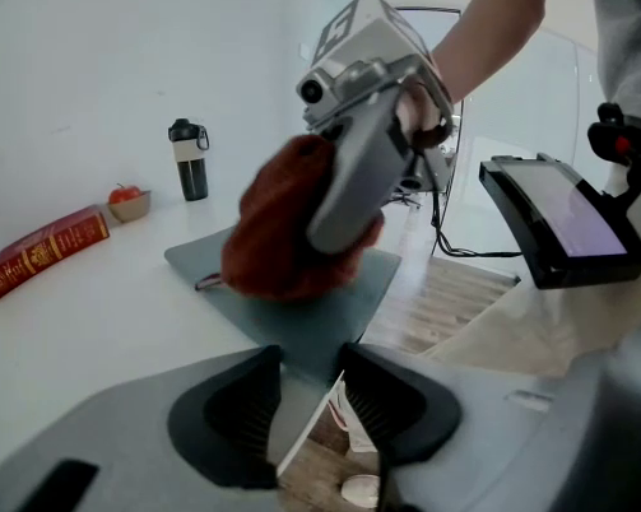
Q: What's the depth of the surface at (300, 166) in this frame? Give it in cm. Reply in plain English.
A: The surface at (300, 166) lies at roughly 9.7 centimetres from the camera.
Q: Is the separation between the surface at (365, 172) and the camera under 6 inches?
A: yes
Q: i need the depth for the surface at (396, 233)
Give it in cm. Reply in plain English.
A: In camera coordinates, the surface at (396, 233) has a depth of 30.6 centimetres.
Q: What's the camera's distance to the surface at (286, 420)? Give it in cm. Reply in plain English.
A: The camera is separated from the surface at (286, 420) by 8.1 centimetres.
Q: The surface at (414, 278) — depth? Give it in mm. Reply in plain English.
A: The surface at (414, 278) sits 1643 millimetres from the camera.
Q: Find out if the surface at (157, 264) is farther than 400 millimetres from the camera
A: no
